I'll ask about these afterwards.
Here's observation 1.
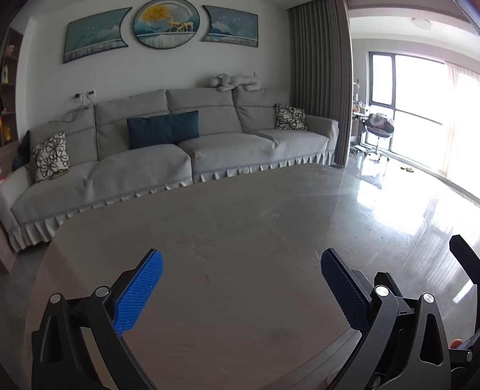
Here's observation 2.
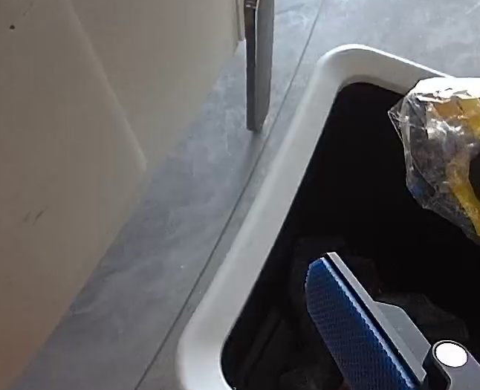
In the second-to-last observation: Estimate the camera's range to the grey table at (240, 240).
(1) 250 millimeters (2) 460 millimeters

2

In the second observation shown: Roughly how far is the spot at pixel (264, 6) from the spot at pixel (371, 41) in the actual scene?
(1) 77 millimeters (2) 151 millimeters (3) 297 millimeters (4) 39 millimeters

3

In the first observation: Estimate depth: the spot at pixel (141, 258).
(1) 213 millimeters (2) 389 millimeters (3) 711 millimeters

2

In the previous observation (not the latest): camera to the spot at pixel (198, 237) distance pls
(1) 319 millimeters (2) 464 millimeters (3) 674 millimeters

2

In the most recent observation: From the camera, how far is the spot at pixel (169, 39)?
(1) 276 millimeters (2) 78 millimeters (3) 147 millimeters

1

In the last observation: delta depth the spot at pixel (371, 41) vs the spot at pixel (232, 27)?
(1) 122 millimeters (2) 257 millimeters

2

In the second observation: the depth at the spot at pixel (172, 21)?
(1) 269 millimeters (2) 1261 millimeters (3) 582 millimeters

1

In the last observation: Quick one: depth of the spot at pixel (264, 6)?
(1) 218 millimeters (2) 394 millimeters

2

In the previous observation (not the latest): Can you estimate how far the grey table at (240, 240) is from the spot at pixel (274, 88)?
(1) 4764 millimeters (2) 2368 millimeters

2

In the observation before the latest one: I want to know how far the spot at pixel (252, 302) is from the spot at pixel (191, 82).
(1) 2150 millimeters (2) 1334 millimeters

1

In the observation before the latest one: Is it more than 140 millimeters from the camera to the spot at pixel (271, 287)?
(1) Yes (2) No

1

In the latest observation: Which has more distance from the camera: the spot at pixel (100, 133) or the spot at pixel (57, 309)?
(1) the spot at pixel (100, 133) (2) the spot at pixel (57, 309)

2

